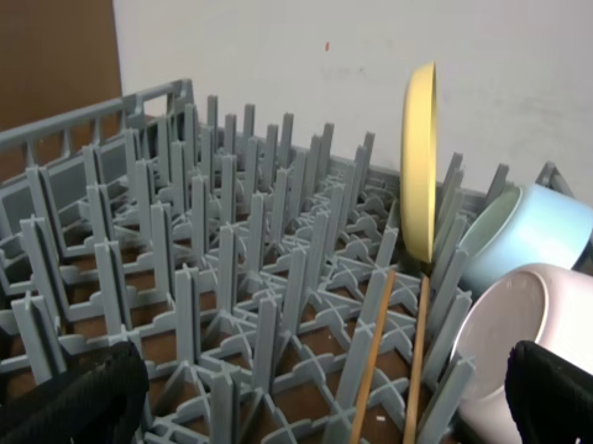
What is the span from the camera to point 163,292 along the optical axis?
0.325 meters

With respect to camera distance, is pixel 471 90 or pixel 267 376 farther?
pixel 471 90

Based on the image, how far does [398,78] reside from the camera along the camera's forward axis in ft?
1.775

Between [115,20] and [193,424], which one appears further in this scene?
[115,20]

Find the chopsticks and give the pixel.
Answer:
(372, 355)

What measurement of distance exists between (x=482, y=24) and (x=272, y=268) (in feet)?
1.306

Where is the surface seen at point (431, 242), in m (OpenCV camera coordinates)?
(0.118, 0.018, 0.343)

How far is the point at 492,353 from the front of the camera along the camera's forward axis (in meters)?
0.210

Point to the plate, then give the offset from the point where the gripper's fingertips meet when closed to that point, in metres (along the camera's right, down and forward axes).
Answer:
[420,160], offset (0.087, -0.079, 0.196)

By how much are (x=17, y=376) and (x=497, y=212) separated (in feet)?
1.176

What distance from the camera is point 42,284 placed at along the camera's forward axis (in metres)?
0.277

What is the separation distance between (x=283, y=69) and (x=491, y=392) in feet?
1.698

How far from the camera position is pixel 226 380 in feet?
0.573

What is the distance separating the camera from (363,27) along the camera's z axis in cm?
52.9

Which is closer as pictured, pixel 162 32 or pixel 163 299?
pixel 163 299

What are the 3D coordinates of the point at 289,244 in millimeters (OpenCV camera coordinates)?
(-6, 23, 401)

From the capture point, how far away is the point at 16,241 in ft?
1.168

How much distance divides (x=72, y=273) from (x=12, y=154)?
125 millimetres

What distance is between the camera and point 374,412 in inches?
10.12
